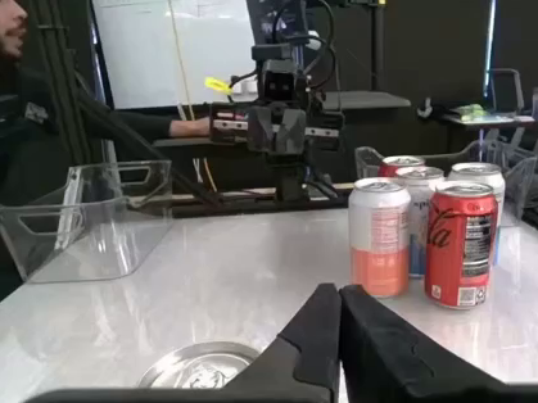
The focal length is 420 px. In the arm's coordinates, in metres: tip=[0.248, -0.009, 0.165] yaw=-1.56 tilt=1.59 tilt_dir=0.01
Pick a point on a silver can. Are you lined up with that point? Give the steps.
Silver can: at (421, 177)
Going straight down, the gripper lands: below the picture
Error right in the picture ≈ 0.119 m
Error up in the picture ≈ 0.355 m
Picture right, in the arm's axes = (cos(yaw), sin(yaw)) = (cos(-1.56), sin(-1.56)) = (0.011, -1.000)
Picture up, in the arm's axes = (-sin(yaw), cos(yaw)) = (1.000, 0.011)
Move = error right * picture right + error up * picture up = 0.119 * (0.011, -1.000) + 0.355 * (1.000, 0.011) = (0.356, -0.115) m
New position = tip + move = (0.248, -0.009) + (0.356, -0.115) = (0.604, -0.124) m
Length of the move = sqrt(0.356^2 + (-0.115)^2) = 0.374 m
Lined up (within 0.02 m)? 0.374 >= 0.02, so no
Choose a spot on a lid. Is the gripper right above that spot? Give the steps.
Lid: at (202, 365)
Going straight down, the gripper lands: below the picture
Error right in the picture ≈ -0.104 m
Error up in the picture ≈ 0.206 m
Picture right, in the arm's axes = (cos(yaw), sin(yaw)) = (cos(-1.56), sin(-1.56)) = (0.011, -1.000)
Picture up, in the arm's axes = (-sin(yaw), cos(yaw)) = (1.000, 0.011)
Move = error right * picture right + error up * picture up = -0.104 * (0.011, -1.000) + 0.206 * (1.000, 0.011) = (0.205, 0.106) m
New position = tip + move = (0.248, -0.009) + (0.205, 0.106) = (0.453, 0.097) m
Length of the move = sqrt(0.205^2 + 0.106^2) = 0.231 m
Lined up (within 0.02 m)? 0.231 >= 0.02, so no
